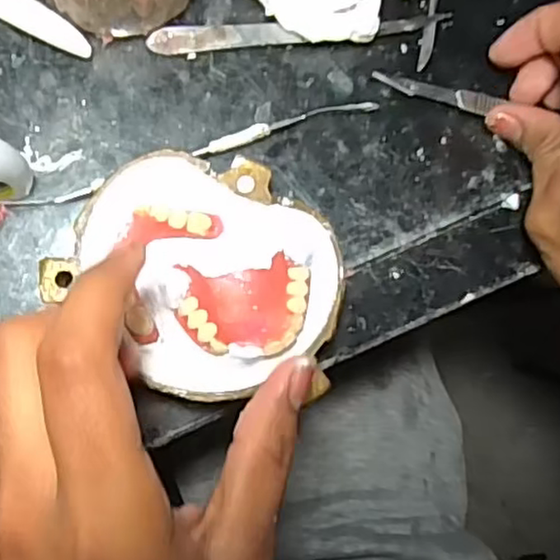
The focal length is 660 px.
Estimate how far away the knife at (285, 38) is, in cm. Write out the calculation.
Edge pixels: (146, 40), (431, 27)
Actual size across the view ≈ 13.1 cm
Size in pixels = √((431 − 146)² + (40 − 27)²) = 285 px
Distance from the camera = focal length × actual size ÷ size in pixels = 660 × 13.1 ÷ 285 = 30.3 cm
